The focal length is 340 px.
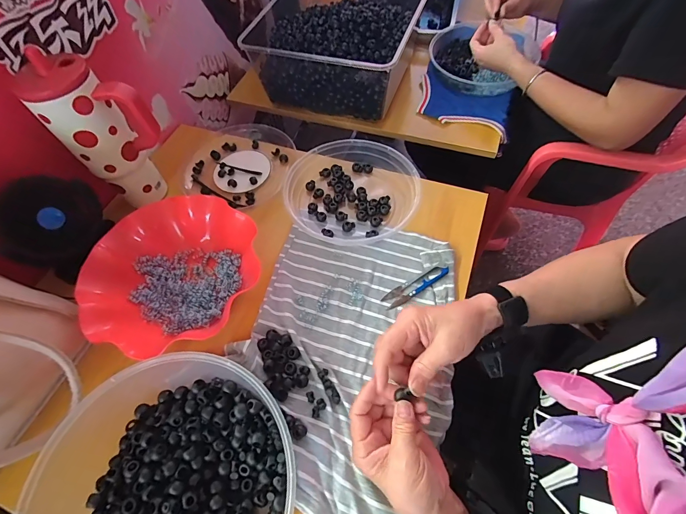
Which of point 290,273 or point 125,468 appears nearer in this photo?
point 125,468

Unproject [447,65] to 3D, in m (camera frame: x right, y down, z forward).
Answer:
(0.231, -0.422, 0.752)

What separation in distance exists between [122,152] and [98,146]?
0.101 ft

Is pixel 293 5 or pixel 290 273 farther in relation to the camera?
pixel 293 5

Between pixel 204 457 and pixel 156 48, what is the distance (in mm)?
639

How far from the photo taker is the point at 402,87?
2.888ft

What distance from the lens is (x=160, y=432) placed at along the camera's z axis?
347 millimetres

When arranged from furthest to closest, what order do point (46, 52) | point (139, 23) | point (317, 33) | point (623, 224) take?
point (623, 224)
point (317, 33)
point (139, 23)
point (46, 52)

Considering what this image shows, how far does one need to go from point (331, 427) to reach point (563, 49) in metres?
0.679

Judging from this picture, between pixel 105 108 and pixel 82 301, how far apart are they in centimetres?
24.6

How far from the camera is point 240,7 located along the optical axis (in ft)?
2.484

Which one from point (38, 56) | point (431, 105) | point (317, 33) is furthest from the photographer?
point (431, 105)

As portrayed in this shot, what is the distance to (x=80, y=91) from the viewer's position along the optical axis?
426 mm

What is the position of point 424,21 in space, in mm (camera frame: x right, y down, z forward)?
(216, -622, 903)

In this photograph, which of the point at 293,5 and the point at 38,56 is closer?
the point at 38,56

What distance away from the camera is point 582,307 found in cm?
38.6

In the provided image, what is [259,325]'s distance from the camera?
0.449 meters

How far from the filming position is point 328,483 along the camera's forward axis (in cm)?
35.9

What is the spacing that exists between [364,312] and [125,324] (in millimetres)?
310

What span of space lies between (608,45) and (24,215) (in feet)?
2.782

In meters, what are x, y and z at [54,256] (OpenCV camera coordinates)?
(-0.392, 0.000, 0.465)

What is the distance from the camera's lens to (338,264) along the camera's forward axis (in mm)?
495

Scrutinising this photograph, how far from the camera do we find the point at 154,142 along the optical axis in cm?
49.2
